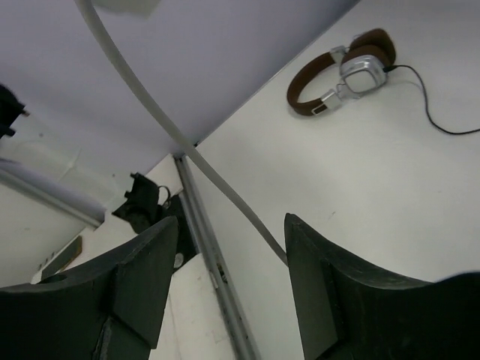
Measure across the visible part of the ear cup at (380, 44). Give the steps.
Actual size ~ 6.2 cm
Opposite edges: (358, 38), (394, 49)
Size in pixels = sqrt((394 - 358)**2 + (49 - 38)**2) = 38 px
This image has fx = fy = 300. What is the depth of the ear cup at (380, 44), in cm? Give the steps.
Depth = focal length * actual size / size in pixels = 300 * 6.2 / 38 = 48.9 cm
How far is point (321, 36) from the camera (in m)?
0.718
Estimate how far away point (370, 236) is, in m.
0.378
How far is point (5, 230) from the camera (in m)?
0.804
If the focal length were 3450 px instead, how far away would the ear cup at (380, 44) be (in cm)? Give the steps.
Depth = focal length * actual size / size in pixels = 3450 * 6.2 / 38 = 562.9 cm
